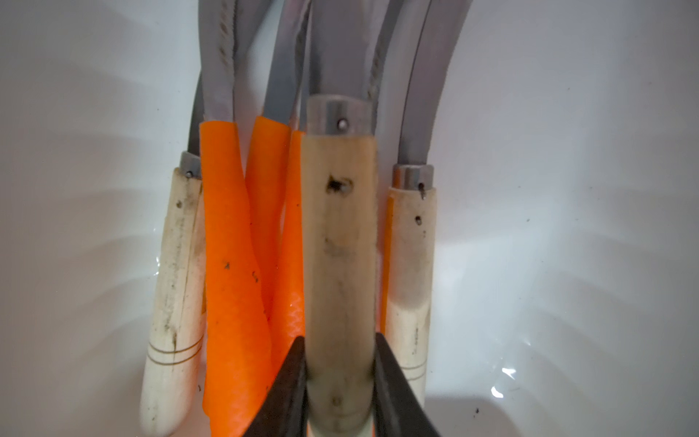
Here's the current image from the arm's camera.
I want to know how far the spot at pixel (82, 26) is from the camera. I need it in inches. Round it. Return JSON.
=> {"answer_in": 3}
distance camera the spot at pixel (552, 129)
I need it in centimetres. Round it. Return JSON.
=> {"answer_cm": 11}
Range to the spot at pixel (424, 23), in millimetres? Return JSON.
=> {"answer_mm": 100}
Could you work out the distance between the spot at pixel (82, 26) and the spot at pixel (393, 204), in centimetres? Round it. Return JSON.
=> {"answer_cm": 13}
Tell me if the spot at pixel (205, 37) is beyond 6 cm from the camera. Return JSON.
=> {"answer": true}
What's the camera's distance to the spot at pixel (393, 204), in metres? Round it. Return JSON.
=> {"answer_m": 0.10}
